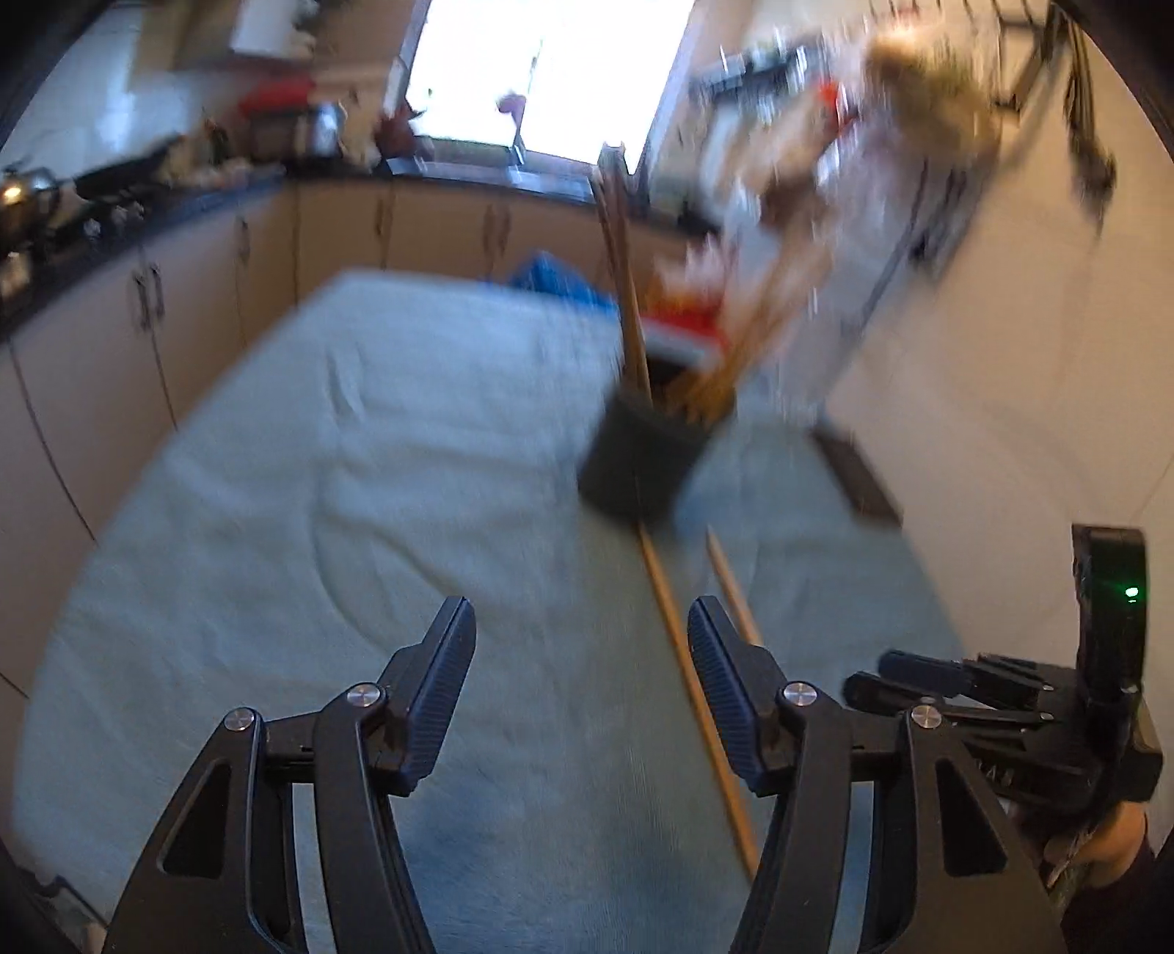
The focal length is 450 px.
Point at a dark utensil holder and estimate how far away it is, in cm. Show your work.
Location: (642, 455)
Endpoints: (592, 440), (686, 477)
Apparent span = √((686 − 592)² + (477 − 440)²) = 101 px
Real span ≈ 6.6 cm
Depth = focal length × real span ÷ apparent span = 450 × 6.6 ÷ 101 = 29.4 cm
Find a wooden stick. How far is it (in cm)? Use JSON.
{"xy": [748, 846], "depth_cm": 16.3}
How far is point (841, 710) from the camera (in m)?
0.067
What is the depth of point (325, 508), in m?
0.247
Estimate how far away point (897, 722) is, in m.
0.065
